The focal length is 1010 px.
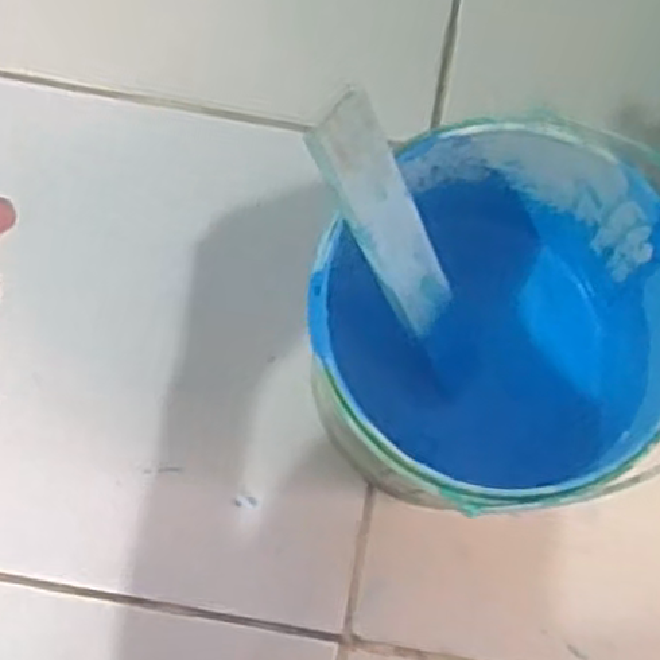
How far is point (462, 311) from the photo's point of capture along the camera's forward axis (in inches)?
23.47

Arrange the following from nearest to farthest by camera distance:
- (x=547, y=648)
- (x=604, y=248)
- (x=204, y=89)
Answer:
(x=604, y=248) < (x=547, y=648) < (x=204, y=89)

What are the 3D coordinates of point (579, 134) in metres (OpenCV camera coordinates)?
(0.114, -0.088, 0.474)

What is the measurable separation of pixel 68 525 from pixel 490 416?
0.874 feet

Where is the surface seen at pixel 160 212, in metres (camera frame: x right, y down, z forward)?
(-0.104, -0.071, 0.629)

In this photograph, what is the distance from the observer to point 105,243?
2.062 ft

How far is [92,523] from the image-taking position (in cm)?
61.5

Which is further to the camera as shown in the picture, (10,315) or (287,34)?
(287,34)

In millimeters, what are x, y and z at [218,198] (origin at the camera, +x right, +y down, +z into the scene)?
(-68, -79, 629)

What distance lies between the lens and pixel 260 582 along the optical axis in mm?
607

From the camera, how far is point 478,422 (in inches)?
22.52

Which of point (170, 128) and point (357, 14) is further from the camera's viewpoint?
point (357, 14)

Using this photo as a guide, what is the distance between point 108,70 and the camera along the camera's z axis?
0.689 metres

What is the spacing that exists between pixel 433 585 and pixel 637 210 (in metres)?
0.256

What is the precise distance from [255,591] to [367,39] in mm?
367

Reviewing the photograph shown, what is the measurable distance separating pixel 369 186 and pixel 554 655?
0.324 metres

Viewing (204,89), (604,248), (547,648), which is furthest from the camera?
(204,89)

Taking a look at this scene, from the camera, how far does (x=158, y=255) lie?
631 mm

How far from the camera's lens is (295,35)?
2.308 feet

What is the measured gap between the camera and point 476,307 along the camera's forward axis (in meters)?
0.595

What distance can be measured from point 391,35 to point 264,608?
379 mm

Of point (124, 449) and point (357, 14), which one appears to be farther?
point (357, 14)

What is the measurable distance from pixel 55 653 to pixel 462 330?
0.312 metres
